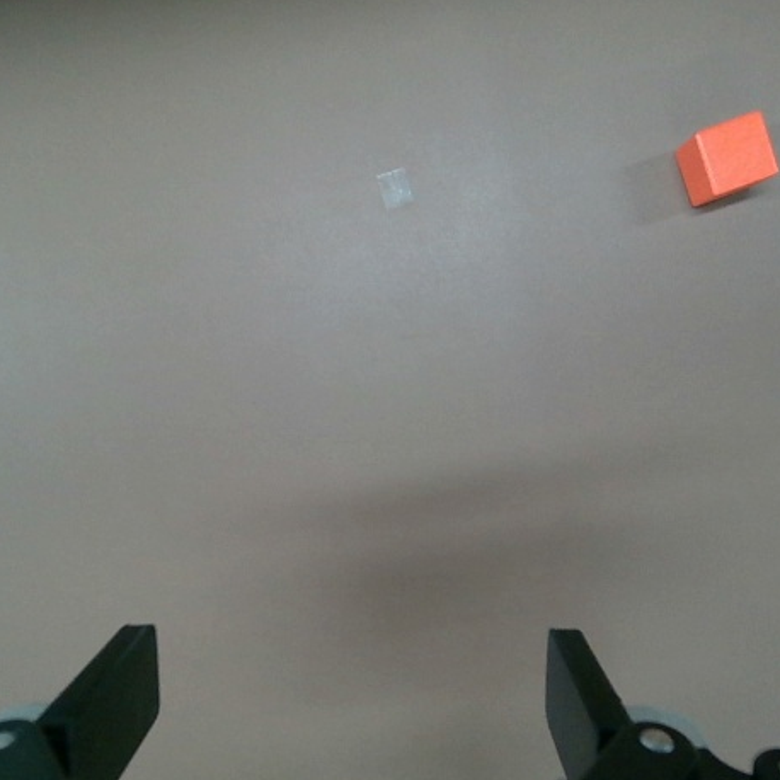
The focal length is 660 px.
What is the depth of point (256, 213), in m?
0.564
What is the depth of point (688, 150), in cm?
50.7
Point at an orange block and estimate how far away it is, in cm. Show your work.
Pixel: (726, 159)
Edges: (714, 124), (738, 190)
Apparent size = √((738 - 714)² + (190 - 124)²) = 70 px
Physical size ≈ 5.2 cm
Distance = focal length · physical size / apparent size = 660 · 5.2 / 70 = 49.0 cm
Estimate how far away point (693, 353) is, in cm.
54.6
